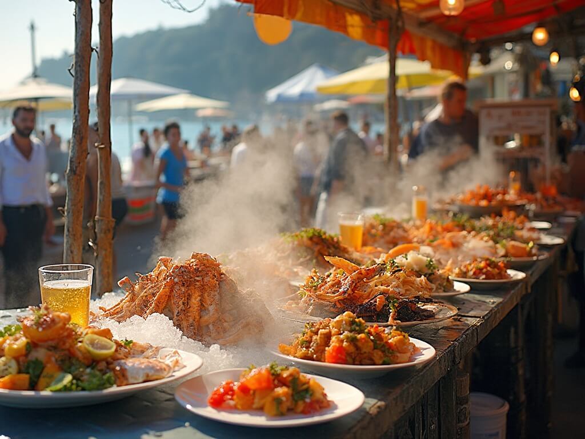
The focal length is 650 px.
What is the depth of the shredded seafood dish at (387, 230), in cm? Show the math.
Endpoints: (362, 238), (411, 238)
Real size ≈ 29.3 cm
Size in pixels = 411 - 362 = 49 px
Distance from the camera = focal length · real size / size in pixels = 650 · 29.3 / 49 = 388.7 cm
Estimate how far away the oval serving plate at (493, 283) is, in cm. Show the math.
Endpoints: (453, 281), (522, 272)
Real size ≈ 32.1 cm
Size in pixels = √((522 - 453)² + (281 - 272)²) = 70 px
Distance from the camera = focal length · real size / size in pixels = 650 · 32.1 / 70 = 298.1 cm
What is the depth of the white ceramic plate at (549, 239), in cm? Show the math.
Endpoints: (538, 238), (563, 243)
Real size ≈ 16.6 cm
Size in pixels = √((563 - 538)² + (243 - 238)²) = 25 px
Distance from the camera = focal length · real size / size in pixels = 650 · 16.6 / 25 = 431.6 cm
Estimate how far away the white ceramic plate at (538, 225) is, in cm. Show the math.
Endpoints: (528, 224), (552, 225)
Real size ≈ 17.8 cm
Size in pixels = √((552 - 528)² + (225 - 224)²) = 24 px
Distance from the camera = focal length · real size / size in pixels = 650 · 17.8 / 24 = 482.1 cm
